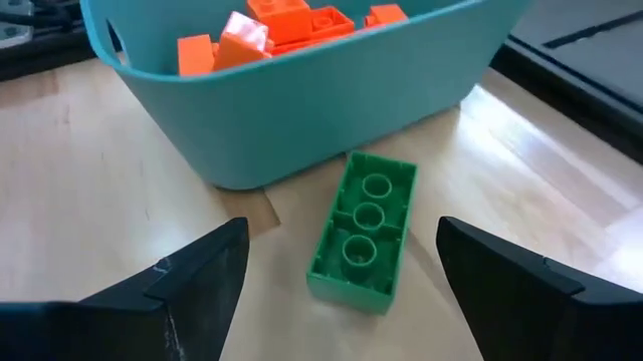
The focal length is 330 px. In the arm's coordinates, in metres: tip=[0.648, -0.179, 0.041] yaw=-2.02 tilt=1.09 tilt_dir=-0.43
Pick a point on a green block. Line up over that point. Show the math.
Green block: pixel (352, 276)
Where the gripper would land: (349, 256)
Error right in the image: about 0.001 m
Error up in the image: about -0.006 m
Image right, in the arm's axes = (cos(yaw), sin(yaw)) = (cos(-2.02), sin(-2.02)) = (-0.434, -0.901)
Image up, in the arm's axes = (-sin(yaw), cos(yaw)) = (0.901, -0.434)
Move = error right * image right + error up * image up = 0.001 * (-0.434, -0.901) + (-0.006) * (0.901, -0.434) = (-0.006, 0.002) m
Goal = tip + move = (0.648, -0.179) + (-0.006, 0.002) = (0.642, -0.177) m
Distance to move = sqrt((-0.006)^2 + 0.002^2) = 0.006 m
Lined up already (within 0.02 m)? 0.006 < 0.02, so yes
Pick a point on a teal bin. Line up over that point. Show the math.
Teal bin: pixel (255, 119)
Where the gripper would land: (349, 256)
Error right in the image: about -0.034 m
Error up in the image: about 0.037 m
Image right, in the arm's axes = (cos(yaw), sin(yaw)) = (cos(-2.02), sin(-2.02)) = (-0.434, -0.901)
Image up, in the arm's axes = (-sin(yaw), cos(yaw)) = (0.901, -0.434)
Move = error right * image right + error up * image up = -0.034 * (-0.434, -0.901) + 0.037 * (0.901, -0.434) = (0.048, 0.015) m
Goal = tip + move = (0.648, -0.179) + (0.048, 0.015) = (0.696, -0.164) m
Distance to move = sqrt(0.048^2 + 0.015^2) = 0.050 m
Lined up already (within 0.02 m)? 0.050 >= 0.02, so no
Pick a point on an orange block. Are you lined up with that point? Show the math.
Orange block: pixel (286, 25)
Where the gripper would land: (349, 256)
Error right in the image: about -0.032 m
Error up in the image: about 0.142 m
Image right, in the arm's axes = (cos(yaw), sin(yaw)) = (cos(-2.02), sin(-2.02)) = (-0.434, -0.901)
Image up, in the arm's axes = (-sin(yaw), cos(yaw)) = (0.901, -0.434)
Move = error right * image right + error up * image up = -0.032 * (-0.434, -0.901) + 0.142 * (0.901, -0.434) = (0.142, -0.033) m
Goal = tip + move = (0.648, -0.179) + (0.142, -0.033) = (0.790, -0.212) m
Distance to move = sqrt(0.142^2 + (-0.033)^2) = 0.146 m
Lined up (within 0.02 m)? 0.146 >= 0.02, so no
